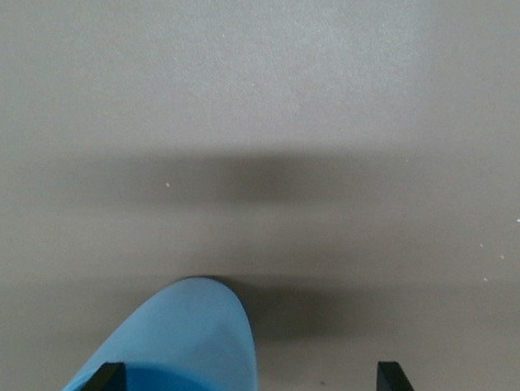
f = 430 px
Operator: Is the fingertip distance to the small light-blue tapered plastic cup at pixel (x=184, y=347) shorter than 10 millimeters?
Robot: No.
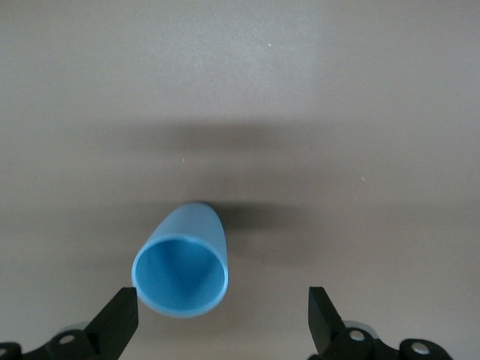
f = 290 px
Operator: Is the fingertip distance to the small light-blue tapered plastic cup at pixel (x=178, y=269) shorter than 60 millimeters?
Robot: No.
